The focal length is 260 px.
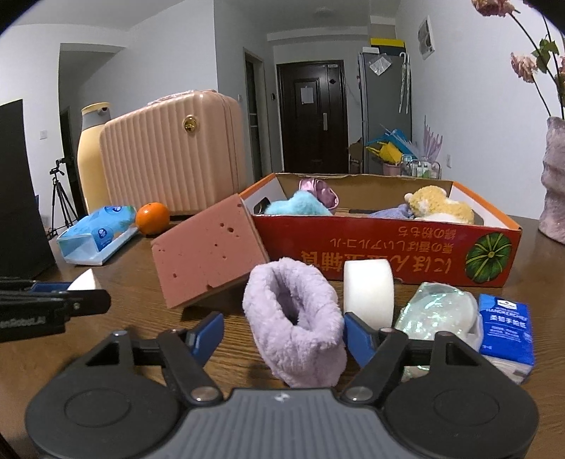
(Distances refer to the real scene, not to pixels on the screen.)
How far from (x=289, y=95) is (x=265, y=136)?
3.773 feet

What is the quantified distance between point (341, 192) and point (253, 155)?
11.267 ft

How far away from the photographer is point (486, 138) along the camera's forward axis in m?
0.899

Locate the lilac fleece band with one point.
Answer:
(295,325)

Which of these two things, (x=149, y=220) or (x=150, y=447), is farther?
(x=149, y=220)

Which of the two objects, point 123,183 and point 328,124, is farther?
point 328,124

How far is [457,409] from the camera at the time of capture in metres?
0.043

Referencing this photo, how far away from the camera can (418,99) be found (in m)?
1.983

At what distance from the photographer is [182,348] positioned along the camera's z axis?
0.258 feet

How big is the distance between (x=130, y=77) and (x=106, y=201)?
3.099m

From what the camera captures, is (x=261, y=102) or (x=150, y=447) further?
(x=261, y=102)

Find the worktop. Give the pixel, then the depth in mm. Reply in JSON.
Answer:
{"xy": [124, 293], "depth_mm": 270}

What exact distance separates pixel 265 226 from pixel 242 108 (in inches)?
129.61

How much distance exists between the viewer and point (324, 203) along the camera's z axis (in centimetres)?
38.5

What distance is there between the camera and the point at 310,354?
13.2 cm

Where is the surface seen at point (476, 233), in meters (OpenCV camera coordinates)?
(0.185, -0.021, 0.203)

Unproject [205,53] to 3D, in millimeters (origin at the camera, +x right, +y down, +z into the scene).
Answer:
(-824, -2134, 2081)

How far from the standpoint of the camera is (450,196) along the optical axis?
386mm

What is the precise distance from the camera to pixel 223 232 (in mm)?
222
